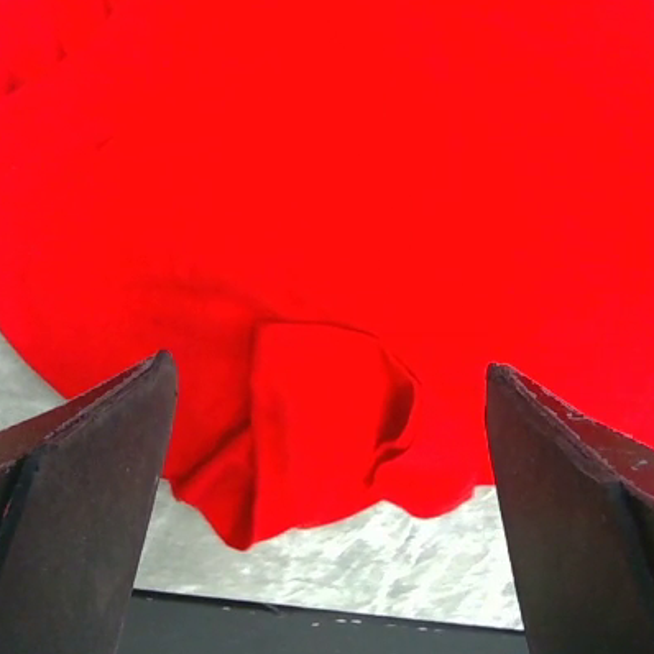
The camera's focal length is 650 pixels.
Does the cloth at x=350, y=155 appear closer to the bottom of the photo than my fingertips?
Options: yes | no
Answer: no
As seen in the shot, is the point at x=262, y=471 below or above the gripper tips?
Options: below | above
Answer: below
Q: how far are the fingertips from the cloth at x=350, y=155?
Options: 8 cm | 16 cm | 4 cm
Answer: 16 cm
